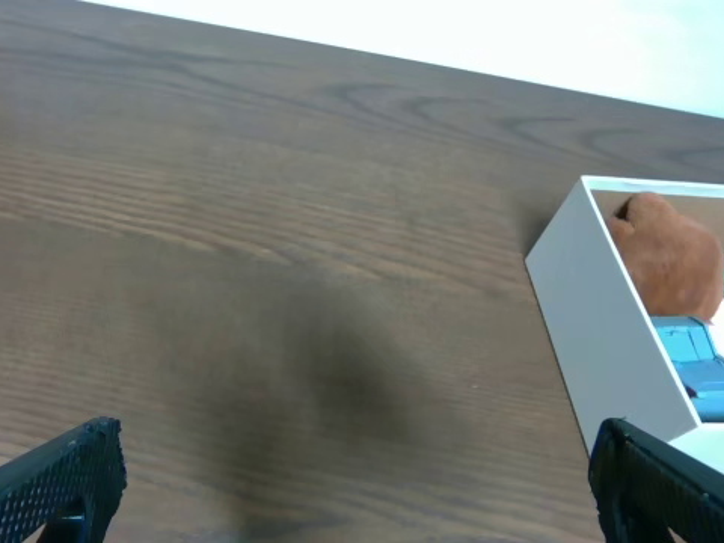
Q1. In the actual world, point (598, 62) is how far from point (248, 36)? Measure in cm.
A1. They're about 42.5 centimeters apart.

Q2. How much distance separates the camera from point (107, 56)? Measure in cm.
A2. Point (107, 56) sits about 52.8 centimeters away.

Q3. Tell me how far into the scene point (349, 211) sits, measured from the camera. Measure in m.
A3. It's about 0.442 meters away.

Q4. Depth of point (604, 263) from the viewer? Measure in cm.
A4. Looks like 32.5 centimeters.

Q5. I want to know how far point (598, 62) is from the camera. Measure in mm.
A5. Roughly 594 millimeters.

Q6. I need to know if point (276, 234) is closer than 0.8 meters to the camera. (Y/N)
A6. Y.

